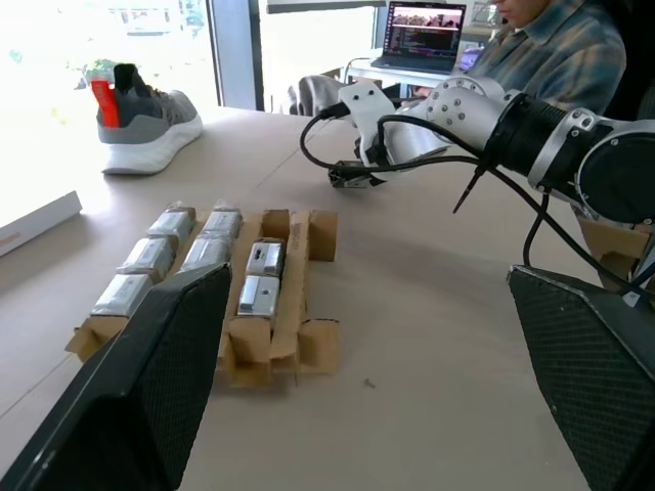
The vector from the person at (553, 52) to the spot at pixel (37, 361) has a length of 996 millimeters.
Given the person at (553, 52) and the spot at pixel (454, 99), the farther one from the lens is the person at (553, 52).
Judging by eye, the spot at pixel (121, 281) is 272 millimeters from the camera.
Seen from the camera, the spot at pixel (274, 336) lies at a depth of 255 millimeters.
